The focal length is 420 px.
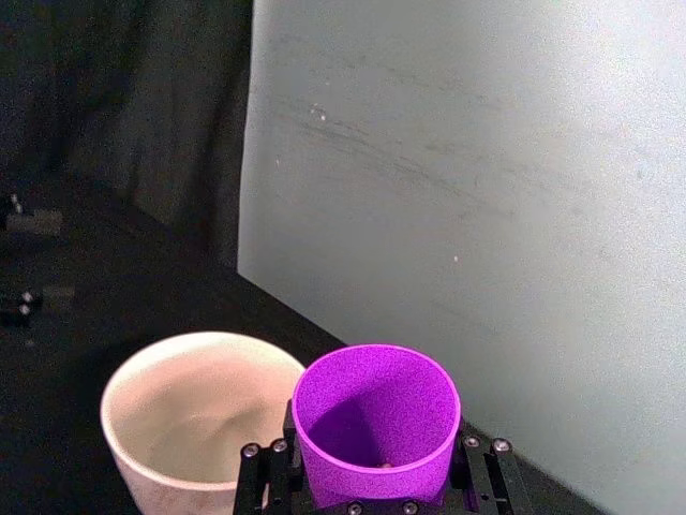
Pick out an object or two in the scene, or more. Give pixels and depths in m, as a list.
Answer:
- cream bowl (194, 416): 0.322 m
- purple cup (375, 423): 0.160 m

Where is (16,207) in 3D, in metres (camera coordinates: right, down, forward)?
(-0.243, -0.038, 0.312)

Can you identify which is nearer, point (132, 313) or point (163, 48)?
point (132, 313)

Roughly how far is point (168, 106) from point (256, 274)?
0.40 metres

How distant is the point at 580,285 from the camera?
1.977ft

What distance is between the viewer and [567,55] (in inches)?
21.65

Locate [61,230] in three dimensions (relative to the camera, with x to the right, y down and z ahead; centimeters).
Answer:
(-37.3, -3.7, 55.7)

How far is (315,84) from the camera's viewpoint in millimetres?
774

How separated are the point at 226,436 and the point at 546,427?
0.57 metres

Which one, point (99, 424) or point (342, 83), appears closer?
point (99, 424)

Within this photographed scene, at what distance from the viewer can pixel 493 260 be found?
26.15 inches

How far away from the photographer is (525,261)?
0.64 metres

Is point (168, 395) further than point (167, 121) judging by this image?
No

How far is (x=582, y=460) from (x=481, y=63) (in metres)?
0.63

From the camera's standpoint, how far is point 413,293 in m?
0.76

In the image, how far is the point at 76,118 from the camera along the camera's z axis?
730 millimetres

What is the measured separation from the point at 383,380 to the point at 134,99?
0.81 m

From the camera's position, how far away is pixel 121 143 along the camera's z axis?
0.80 metres
